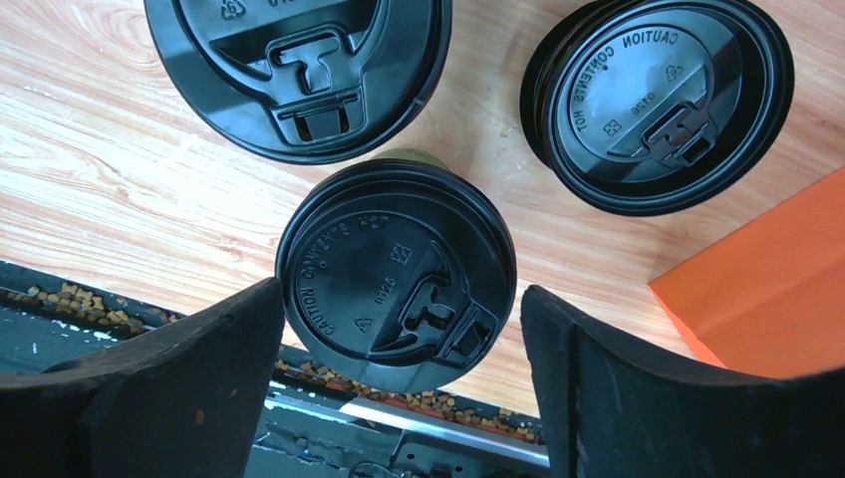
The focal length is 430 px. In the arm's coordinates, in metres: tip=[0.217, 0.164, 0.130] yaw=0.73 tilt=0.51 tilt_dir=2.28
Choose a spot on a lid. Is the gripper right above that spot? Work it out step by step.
Lid: at (306, 77)
Going straight down, the gripper lands at: (401, 288)
Offset right in the image: about -0.025 m
Offset up in the image: about 0.069 m
Image right, in the arm's axes = (cos(yaw), sin(yaw)) = (cos(0.73), sin(0.73)) = (0.745, 0.667)
Image up, in the arm's axes = (-sin(yaw), cos(yaw)) = (-0.667, 0.745)
Move = offset right * image right + offset up * image up = -0.025 * (0.745, 0.667) + 0.069 * (-0.667, 0.745) = (-0.065, 0.035) m
Goal = tip + move = (0.217, 0.164) + (-0.065, 0.035) = (0.152, 0.199) m
Distance to move = sqrt((-0.065)^2 + 0.035^2) = 0.074 m
Lined up (within 0.02 m)? 0.074 >= 0.02, so no
